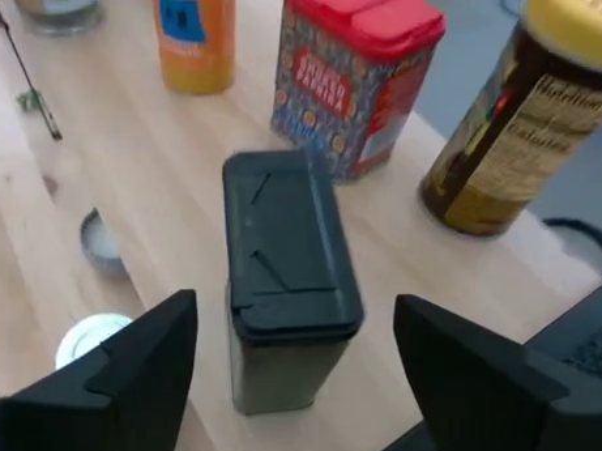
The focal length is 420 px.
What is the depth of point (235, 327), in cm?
9.6
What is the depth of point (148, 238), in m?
0.202
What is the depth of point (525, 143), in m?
0.161
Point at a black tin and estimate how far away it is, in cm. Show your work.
Location: (287, 273)
Endpoints: (228, 284), (354, 276)
Span in pixels = sqrt((354 - 228)**2 + (284 - 276)**2) = 126 px
Actual span ~ 3.0 cm
Distance = focal length * actual span / span in pixels = 420 * 3.0 / 126 = 10.0 cm
